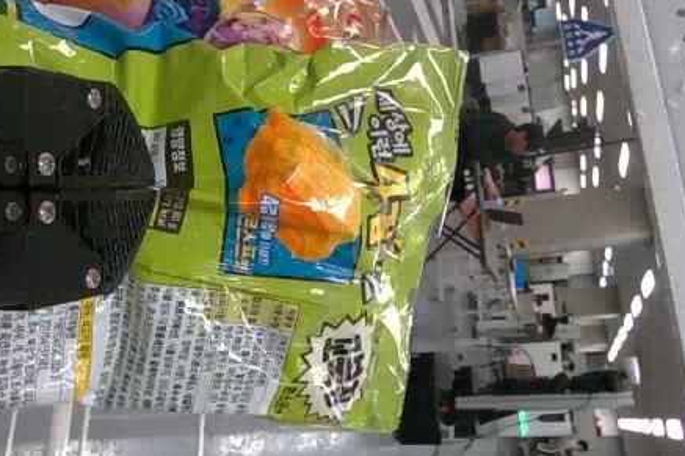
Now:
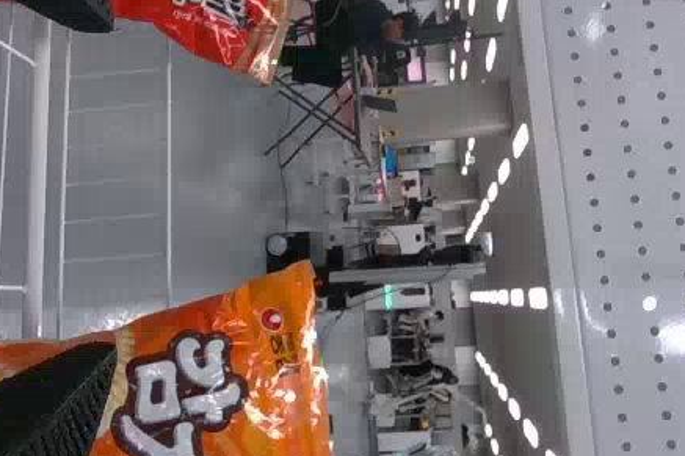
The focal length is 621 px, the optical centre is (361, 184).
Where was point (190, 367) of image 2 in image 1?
out of view
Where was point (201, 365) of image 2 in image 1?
out of view
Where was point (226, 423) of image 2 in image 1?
out of view
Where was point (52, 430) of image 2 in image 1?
on the gripper
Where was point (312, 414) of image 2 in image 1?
out of view
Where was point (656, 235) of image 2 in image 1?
out of view
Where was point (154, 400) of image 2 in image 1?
out of view
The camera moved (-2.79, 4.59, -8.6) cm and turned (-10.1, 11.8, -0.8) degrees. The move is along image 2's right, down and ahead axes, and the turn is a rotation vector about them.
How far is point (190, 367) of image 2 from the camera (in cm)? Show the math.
Match in image 1: out of view, so can't triangulate
Estimated depth ≈ 33.9 cm
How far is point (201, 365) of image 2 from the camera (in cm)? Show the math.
Match in image 1: out of view, so can't triangulate
Estimated depth ≈ 34.1 cm
